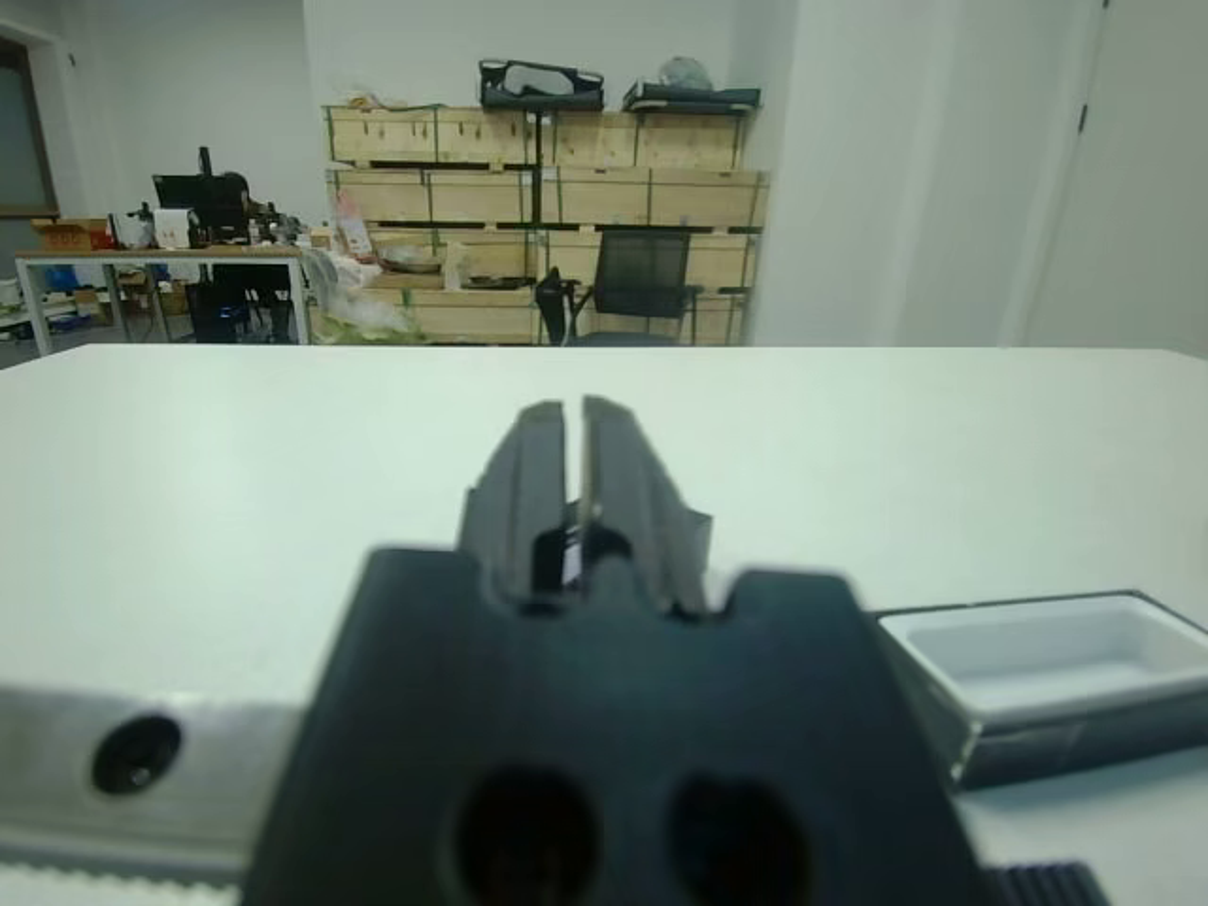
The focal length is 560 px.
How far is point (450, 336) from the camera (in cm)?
258.0
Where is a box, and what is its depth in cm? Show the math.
Location: (85, 234)
Endpoints: (40, 235), (108, 235)
Size in the image = 108 - 40 = 68 px
Actual size ≈ 32.7 cm
Depth = focal length * actual size / size in the image = 560 * 32.7 / 68 = 269.3 cm
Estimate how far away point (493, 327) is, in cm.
256.8
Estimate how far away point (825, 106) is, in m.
2.25
